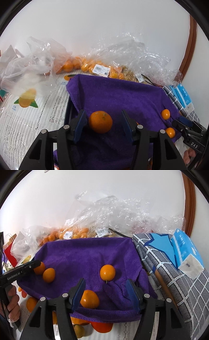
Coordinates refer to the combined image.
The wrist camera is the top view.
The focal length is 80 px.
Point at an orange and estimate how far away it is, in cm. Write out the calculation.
Pixel: (100, 122)
Edge pixels: (90, 115), (111, 128)
Size in pixels = √((111 - 90)² + (128 - 115)²) = 25 px
Actual size ≈ 4.1 cm
Distance from the camera = focal length × actual size / size in pixels = 80 × 4.1 / 25 = 13.1 cm
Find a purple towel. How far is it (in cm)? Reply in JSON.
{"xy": [124, 94], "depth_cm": 23.8}
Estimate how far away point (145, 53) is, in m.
0.333
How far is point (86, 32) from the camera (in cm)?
27.6
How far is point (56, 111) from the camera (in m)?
0.148
